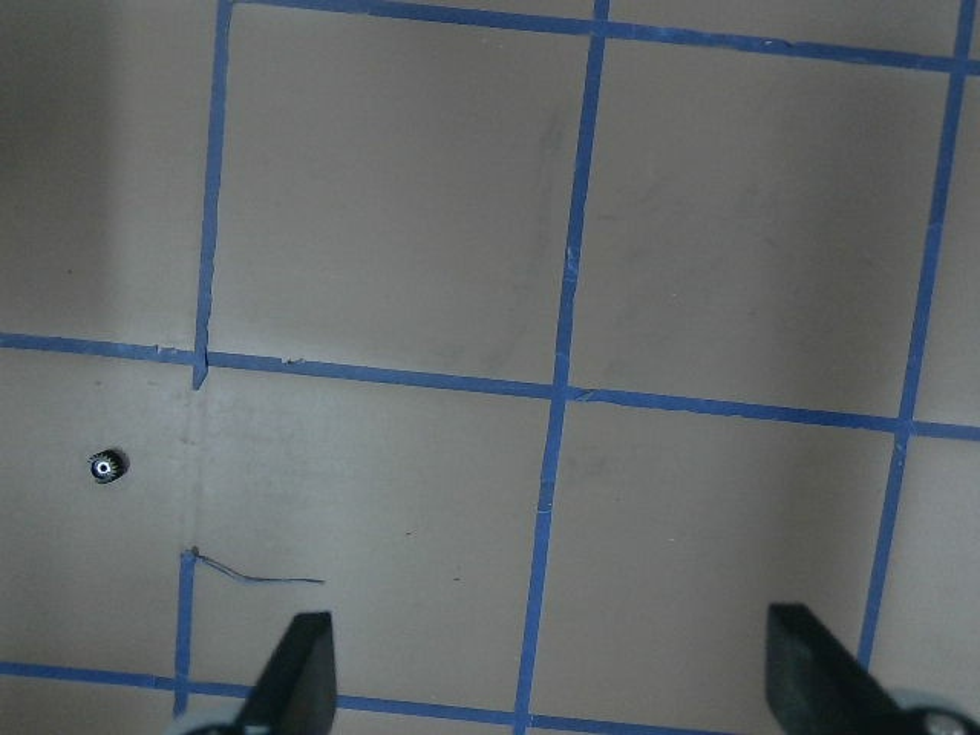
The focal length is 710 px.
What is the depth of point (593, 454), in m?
0.49
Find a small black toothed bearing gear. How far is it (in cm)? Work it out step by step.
Position in the image: (107, 466)
Edges: (92, 474), (124, 457)
Apparent span = sqrt((124 - 92)^2 + (474 - 457)^2) = 36 px
True span: about 2.4 cm
Depth = focal length * true span / apparent span = 710 * 2.4 / 36 = 47.3 cm
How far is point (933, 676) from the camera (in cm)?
50.9
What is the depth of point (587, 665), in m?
0.51
